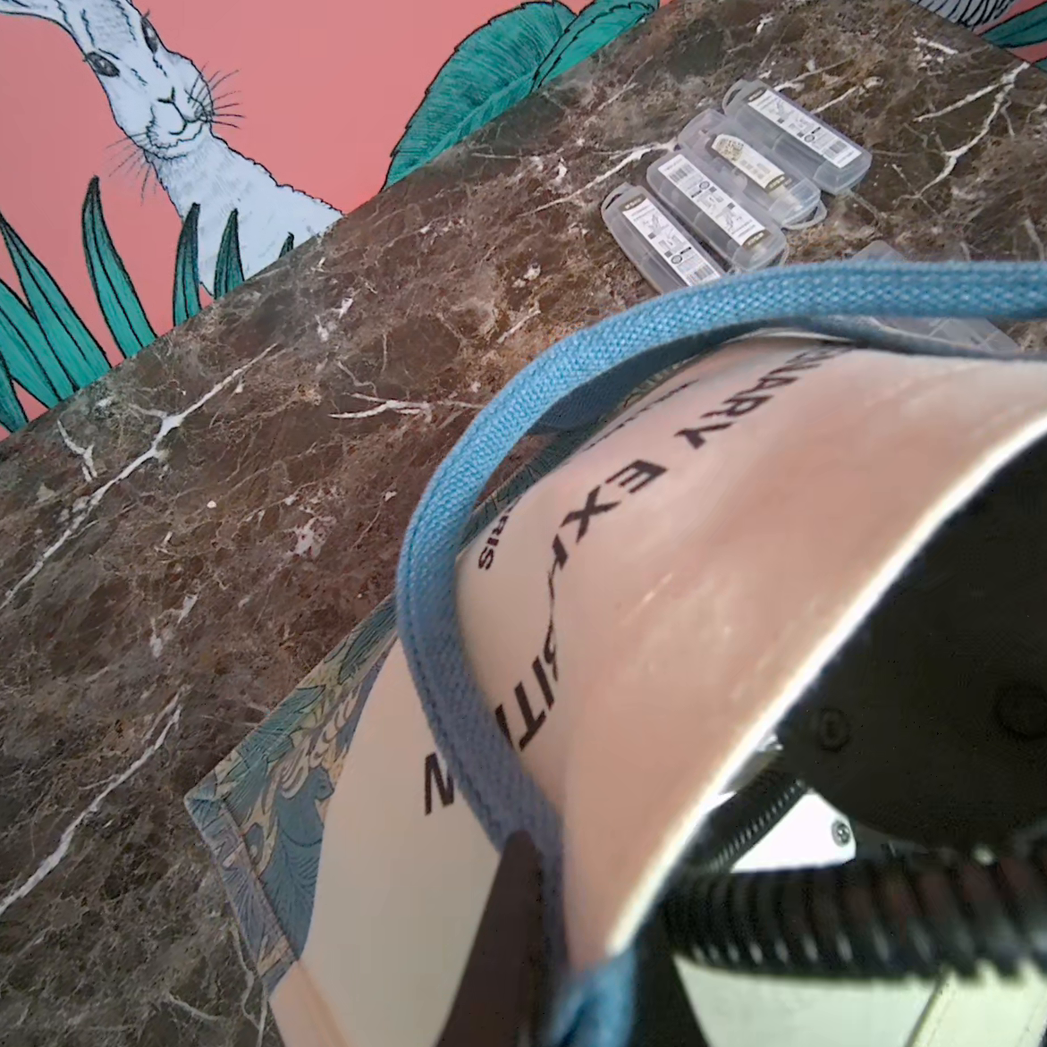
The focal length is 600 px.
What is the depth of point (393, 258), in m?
0.525
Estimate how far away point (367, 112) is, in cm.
51.4
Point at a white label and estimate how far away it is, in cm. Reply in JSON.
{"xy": [772, 105], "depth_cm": 51.7}
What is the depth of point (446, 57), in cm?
52.4
